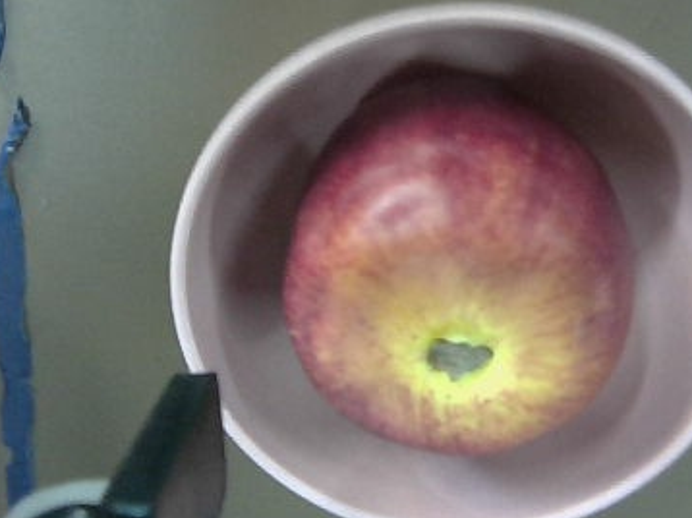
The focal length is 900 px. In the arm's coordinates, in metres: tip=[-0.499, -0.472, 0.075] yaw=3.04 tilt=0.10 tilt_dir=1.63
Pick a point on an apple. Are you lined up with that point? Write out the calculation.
Apple: pixel (459, 281)
Where the gripper would land: (486, 363)
Error right in the picture ~ -0.006 m
Error up in the picture ~ 0.017 m
Picture right, in the arm's axes = (cos(yaw), sin(yaw)) = (cos(3.04), sin(3.04)) = (-0.995, 0.101)
Picture up, in the arm's axes = (-sin(yaw), cos(yaw)) = (-0.101, -0.995)
Move = error right * picture right + error up * picture up = -0.006 * (-0.995, 0.101) + 0.017 * (-0.101, -0.995) = (0.004, -0.018) m
Target = tip + move = (-0.499, -0.472) + (0.004, -0.018) = (-0.495, -0.490) m
Distance to move = sqrt(0.004**2 + (-0.018)**2) = 0.018 m
Lined up (within 0.02 m)? 0.018 < 0.02, so yes
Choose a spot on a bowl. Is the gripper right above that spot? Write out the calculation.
Bowl: pixel (669, 159)
Where the gripper would land: (486, 363)
Error right in the picture ~ 0.045 m
Error up in the picture ~ 0.026 m
Picture right, in the arm's axes = (cos(yaw), sin(yaw)) = (cos(3.04), sin(3.04)) = (-0.995, 0.101)
Picture up, in the arm's axes = (-sin(yaw), cos(yaw)) = (-0.101, -0.995)
Move = error right * picture right + error up * picture up = 0.045 * (-0.995, 0.101) + 0.026 * (-0.101, -0.995) = (-0.047, -0.021) m
Target = tip + move = (-0.499, -0.472) + (-0.047, -0.021) = (-0.546, -0.493) m
Distance to move = sqrt((-0.047)**2 + (-0.021)**2) = 0.051 m
Lined up (within 0.02 m)? 0.051 >= 0.02, so no
